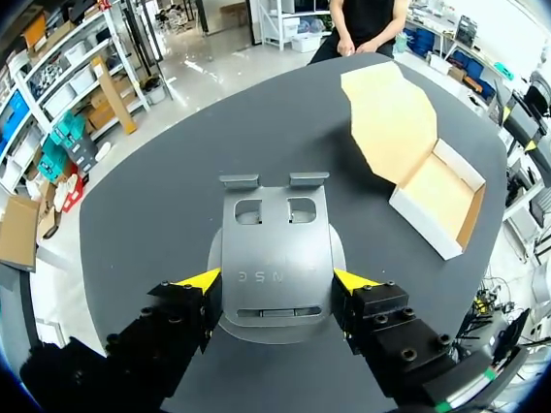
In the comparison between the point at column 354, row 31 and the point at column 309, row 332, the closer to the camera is the point at column 309, row 332.
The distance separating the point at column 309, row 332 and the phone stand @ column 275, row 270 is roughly 0.040m.
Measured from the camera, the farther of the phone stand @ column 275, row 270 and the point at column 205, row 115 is the point at column 205, row 115.
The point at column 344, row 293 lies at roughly 0.084m from the camera.
